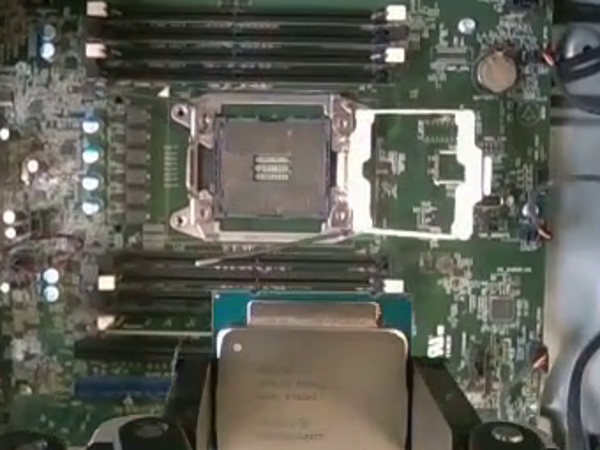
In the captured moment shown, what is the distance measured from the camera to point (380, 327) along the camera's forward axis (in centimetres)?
16.3

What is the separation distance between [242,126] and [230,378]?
0.211 metres

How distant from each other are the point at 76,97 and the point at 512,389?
274 millimetres

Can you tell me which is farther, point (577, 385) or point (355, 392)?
point (577, 385)

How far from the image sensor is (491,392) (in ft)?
1.251

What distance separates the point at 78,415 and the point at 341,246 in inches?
6.46

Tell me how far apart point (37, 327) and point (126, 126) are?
11.5cm

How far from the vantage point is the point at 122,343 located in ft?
1.181

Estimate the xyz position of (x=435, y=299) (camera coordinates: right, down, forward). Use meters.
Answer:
(0.070, 0.038, 0.373)

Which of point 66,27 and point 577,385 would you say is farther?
point 577,385

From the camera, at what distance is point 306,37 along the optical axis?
1.136 ft

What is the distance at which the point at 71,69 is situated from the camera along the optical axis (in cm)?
34.5

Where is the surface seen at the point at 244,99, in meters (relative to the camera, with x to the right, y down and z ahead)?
(-0.028, -0.064, 0.352)

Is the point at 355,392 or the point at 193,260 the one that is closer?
the point at 355,392

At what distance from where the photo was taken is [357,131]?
35.0 cm

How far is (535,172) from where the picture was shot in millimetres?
367

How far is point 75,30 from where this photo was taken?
34.3 centimetres

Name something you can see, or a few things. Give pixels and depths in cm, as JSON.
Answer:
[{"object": "cpu", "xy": [311, 408], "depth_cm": 16.1}, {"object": "green motherboard", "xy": [45, 267], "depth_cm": 35.6}]
